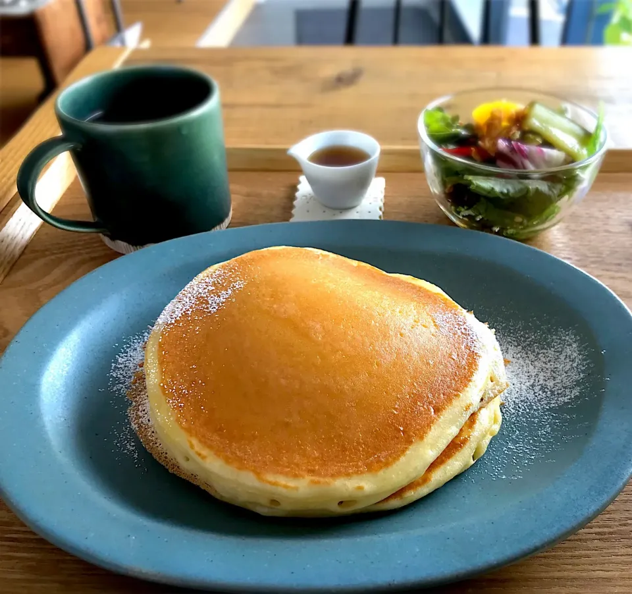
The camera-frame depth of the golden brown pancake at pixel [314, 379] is 396 millimetres.
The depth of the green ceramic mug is 485 millimetres.
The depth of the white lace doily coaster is 549 millimetres.
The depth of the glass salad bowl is 510 millimetres.
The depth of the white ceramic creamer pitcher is 533 millimetres.
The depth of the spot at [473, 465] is 405 millimetres.
